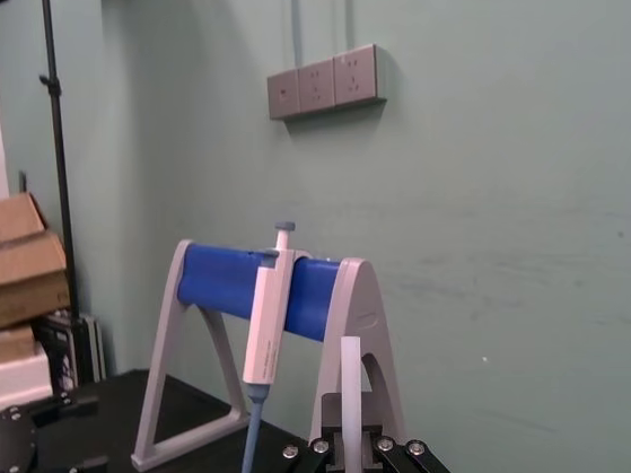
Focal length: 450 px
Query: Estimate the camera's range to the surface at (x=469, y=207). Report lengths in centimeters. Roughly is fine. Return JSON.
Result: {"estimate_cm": 69}
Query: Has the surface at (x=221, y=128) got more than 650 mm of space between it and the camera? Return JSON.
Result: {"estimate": true}
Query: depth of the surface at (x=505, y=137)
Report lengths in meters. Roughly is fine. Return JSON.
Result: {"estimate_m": 0.64}
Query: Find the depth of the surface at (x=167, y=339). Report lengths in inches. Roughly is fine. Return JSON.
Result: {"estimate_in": 21}
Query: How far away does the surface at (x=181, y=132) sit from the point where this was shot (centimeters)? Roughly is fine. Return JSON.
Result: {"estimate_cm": 118}
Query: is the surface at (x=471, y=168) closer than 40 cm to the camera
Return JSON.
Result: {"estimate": false}
